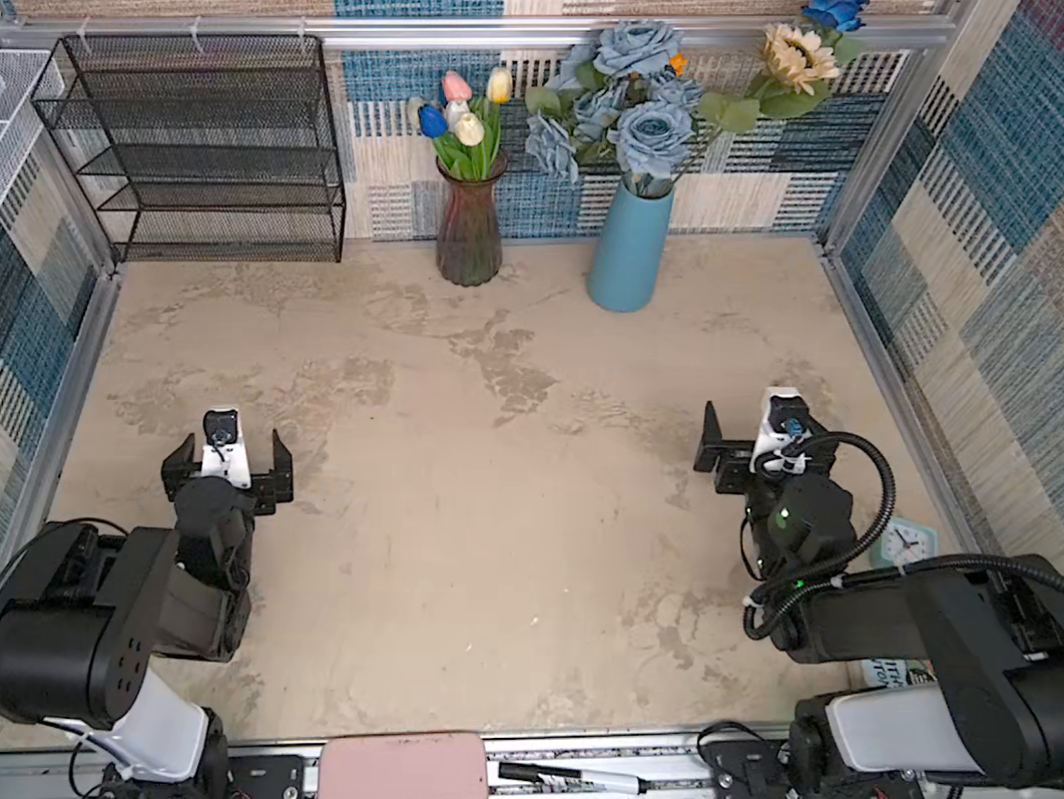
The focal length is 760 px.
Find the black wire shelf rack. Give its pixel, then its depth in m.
(226, 145), 1.131 m
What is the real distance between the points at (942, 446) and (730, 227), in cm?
45.8
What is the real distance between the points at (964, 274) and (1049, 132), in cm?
20.8
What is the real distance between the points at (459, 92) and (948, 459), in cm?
82.0
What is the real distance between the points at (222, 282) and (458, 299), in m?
0.371
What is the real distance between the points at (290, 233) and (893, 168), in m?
0.937
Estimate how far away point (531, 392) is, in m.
1.060
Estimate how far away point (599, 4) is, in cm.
97.9
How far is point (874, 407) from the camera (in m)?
1.050
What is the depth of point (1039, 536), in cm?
86.6
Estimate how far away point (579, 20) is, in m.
0.989
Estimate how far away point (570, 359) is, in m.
1.098
